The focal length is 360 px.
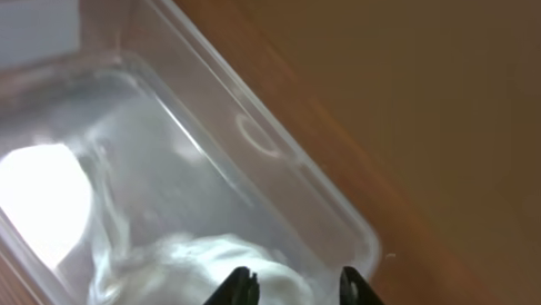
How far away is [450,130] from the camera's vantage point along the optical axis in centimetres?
38.4

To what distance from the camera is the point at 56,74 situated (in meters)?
0.338

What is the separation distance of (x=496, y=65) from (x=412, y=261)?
0.787 feet

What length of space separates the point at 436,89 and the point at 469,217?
0.163 meters

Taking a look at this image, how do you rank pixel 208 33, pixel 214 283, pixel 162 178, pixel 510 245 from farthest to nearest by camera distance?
1. pixel 208 33
2. pixel 510 245
3. pixel 162 178
4. pixel 214 283

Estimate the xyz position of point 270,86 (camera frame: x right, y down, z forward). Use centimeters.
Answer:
(0.1, -8.6, 47.2)

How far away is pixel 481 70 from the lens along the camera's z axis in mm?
337

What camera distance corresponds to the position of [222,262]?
0.325 m

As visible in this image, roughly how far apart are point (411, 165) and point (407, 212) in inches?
2.62

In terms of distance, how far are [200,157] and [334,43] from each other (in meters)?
0.212

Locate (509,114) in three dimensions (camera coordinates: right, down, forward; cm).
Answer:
(23.6, -3.8, 33.7)

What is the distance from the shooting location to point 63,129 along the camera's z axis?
0.330m

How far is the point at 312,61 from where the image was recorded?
470 mm

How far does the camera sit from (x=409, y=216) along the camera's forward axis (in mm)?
459

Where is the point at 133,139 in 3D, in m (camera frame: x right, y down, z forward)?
(-0.129, -0.012, 0.353)

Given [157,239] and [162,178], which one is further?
[162,178]

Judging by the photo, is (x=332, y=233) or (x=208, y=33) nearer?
(x=332, y=233)

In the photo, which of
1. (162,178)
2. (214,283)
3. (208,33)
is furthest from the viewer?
(208,33)

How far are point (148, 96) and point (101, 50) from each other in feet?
0.193

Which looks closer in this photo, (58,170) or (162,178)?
(58,170)

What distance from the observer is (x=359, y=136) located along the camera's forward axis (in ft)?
1.546

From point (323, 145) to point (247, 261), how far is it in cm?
18.8

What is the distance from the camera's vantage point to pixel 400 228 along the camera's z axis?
0.442 m
